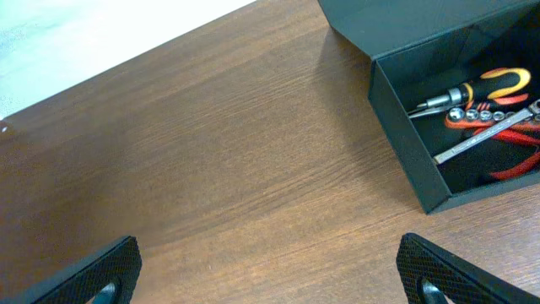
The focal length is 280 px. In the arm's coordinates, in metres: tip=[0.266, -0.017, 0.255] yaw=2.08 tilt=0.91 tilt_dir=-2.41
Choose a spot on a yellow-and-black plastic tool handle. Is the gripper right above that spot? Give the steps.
Yellow-and-black plastic tool handle: at (501, 81)
Where the gripper would land: (327, 270)
Offset right in the image: about 0.221 m
Offset up in the image: about 0.202 m
Image right, in the arm's axes = (cos(yaw), sin(yaw)) = (cos(2.08), sin(2.08)) = (-0.487, 0.873)
Image up, in the arm's axes = (-sin(yaw), cos(yaw)) = (-0.873, -0.487)
Move = offset right * image right + offset up * image up = 0.221 * (-0.487, 0.873) + 0.202 * (-0.873, -0.487) = (-0.284, 0.095) m
Goal = tip + move = (0.266, -0.017) + (-0.284, 0.095) = (-0.018, 0.078) m
Length of the move = sqrt((-0.284)^2 + 0.095^2) = 0.299 m
Lined up (within 0.02 m)? 0.299 >= 0.02, so no
